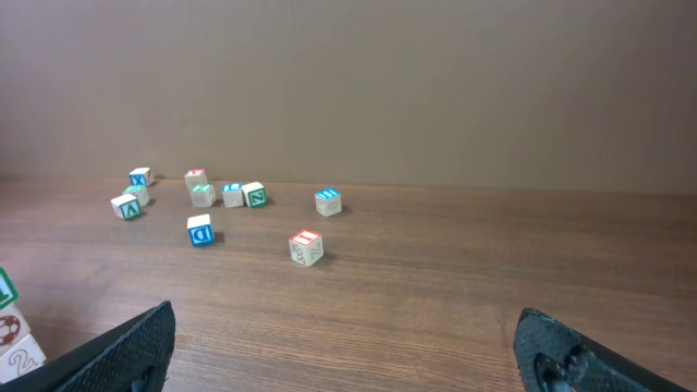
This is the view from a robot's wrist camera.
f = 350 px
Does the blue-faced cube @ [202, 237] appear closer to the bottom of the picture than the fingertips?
No.
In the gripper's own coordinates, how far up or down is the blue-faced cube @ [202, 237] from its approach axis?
You'd move 0.184 m down.
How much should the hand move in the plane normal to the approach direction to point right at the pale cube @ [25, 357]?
The gripper should go 0.246 m left and 0.155 m down.
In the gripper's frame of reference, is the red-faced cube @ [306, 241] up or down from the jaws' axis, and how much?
Move 0.157 m down.
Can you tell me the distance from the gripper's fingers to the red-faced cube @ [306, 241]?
Close to 0.337 m.
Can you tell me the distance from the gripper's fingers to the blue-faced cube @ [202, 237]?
Close to 0.438 m.
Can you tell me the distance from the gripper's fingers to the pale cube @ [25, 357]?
Close to 0.314 m.
